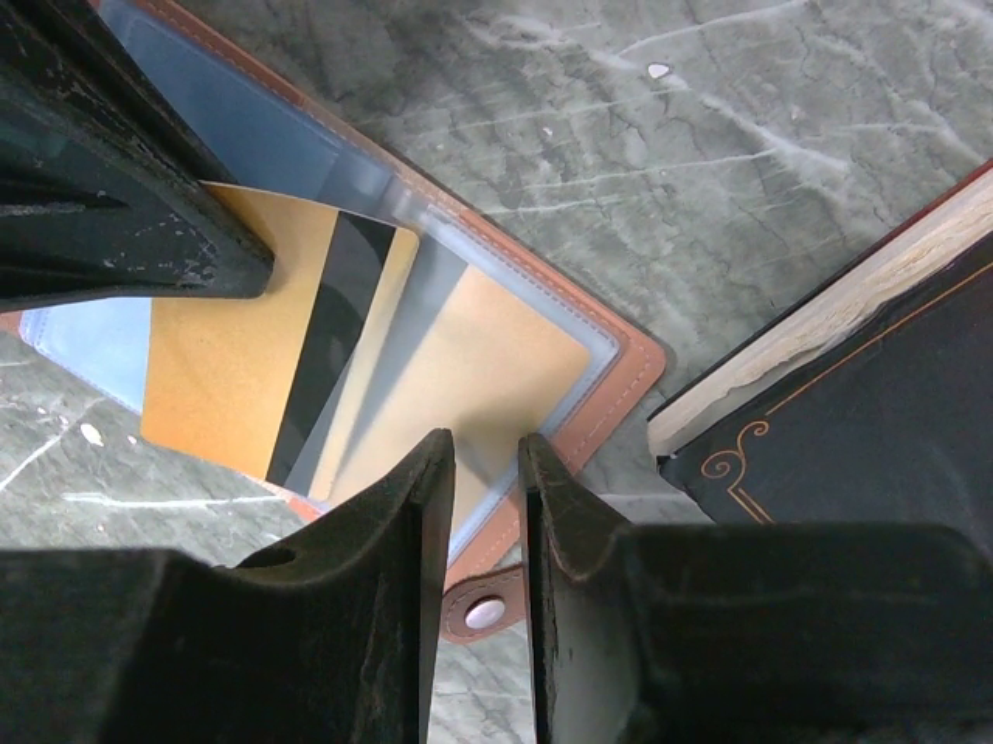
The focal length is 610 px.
finger-to-black book at pixel (849,414) gap: 8 cm.
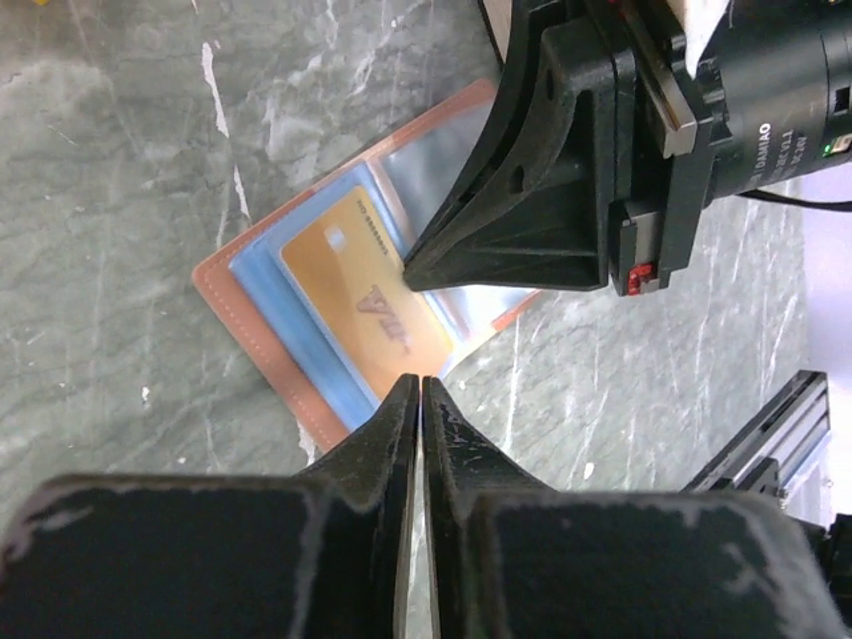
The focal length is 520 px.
finger-to-orange-gold card at pixel (344,262) gap: 7 cm.
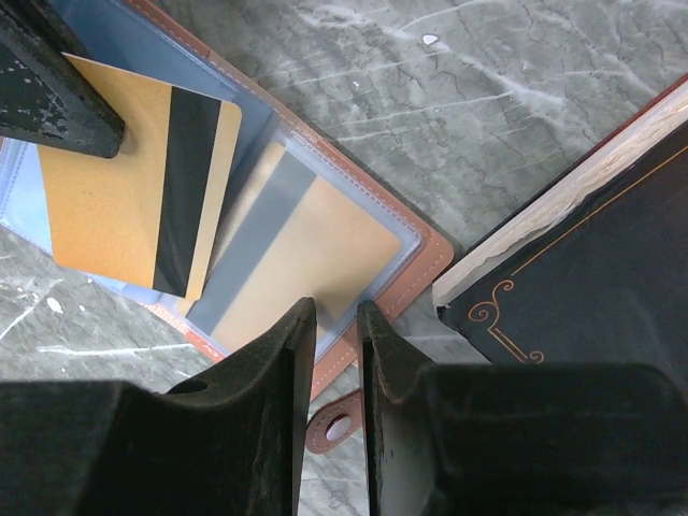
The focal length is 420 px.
finger-to-grey strip at pixel (287,185) gap: 4 cm.
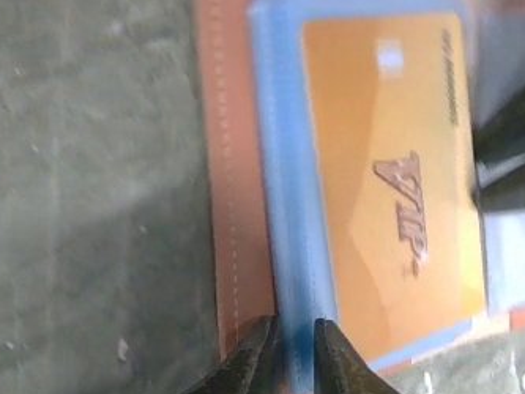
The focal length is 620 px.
finger-to-orange-gold card at pixel (385,76) gap: 7 cm.
